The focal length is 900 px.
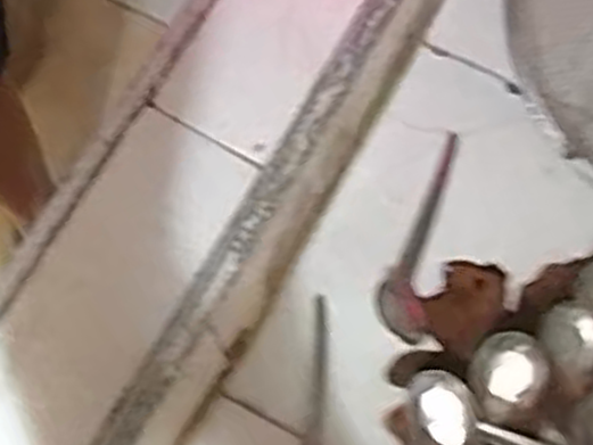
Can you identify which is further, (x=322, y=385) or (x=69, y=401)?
(x=322, y=385)

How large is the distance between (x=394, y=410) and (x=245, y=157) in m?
0.19

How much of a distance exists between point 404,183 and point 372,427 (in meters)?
0.17

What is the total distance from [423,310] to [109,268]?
215 mm

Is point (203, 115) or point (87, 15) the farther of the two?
point (87, 15)

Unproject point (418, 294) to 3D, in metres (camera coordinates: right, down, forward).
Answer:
(0.081, 0.049, 0.609)

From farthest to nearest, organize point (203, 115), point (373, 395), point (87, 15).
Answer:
point (87, 15)
point (373, 395)
point (203, 115)

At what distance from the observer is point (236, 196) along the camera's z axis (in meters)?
0.52

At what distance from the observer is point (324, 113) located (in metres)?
0.54

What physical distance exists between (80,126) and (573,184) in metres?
0.84

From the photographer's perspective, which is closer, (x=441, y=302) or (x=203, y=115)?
(x=203, y=115)

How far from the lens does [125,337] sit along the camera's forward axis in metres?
0.49

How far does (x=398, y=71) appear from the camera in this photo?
67.0 centimetres

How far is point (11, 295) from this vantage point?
478 mm

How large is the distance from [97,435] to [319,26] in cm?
27.2

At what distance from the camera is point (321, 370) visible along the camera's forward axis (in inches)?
23.14

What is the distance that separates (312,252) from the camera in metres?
0.62

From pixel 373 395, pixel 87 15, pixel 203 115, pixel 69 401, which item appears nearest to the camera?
pixel 69 401

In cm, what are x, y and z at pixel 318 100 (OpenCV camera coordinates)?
(1.2, -7.2, 53.9)

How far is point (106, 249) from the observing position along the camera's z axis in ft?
1.65

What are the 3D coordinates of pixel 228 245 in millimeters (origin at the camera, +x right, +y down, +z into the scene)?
(-39, 13, 507)

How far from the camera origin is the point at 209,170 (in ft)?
1.70
